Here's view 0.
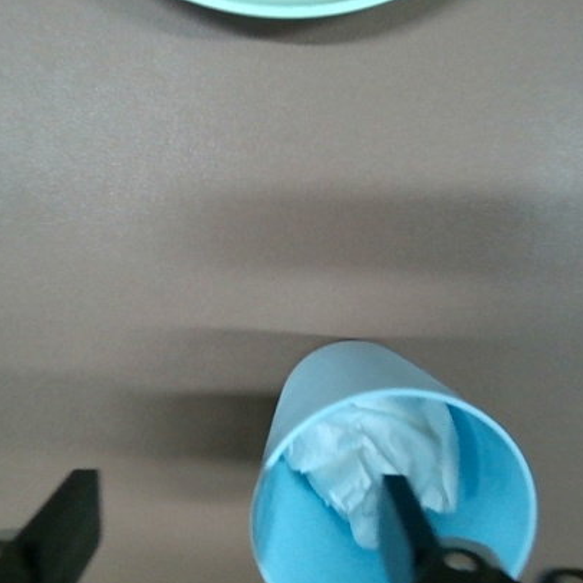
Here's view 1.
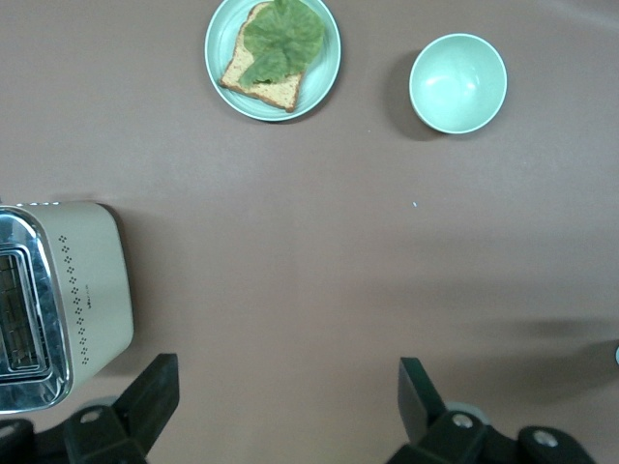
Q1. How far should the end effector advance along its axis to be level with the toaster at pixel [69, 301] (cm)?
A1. 29.0

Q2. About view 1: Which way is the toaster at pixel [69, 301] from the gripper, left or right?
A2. left

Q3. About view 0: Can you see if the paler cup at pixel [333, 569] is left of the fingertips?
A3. No.

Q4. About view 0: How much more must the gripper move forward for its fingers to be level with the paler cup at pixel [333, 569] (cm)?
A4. 1.0

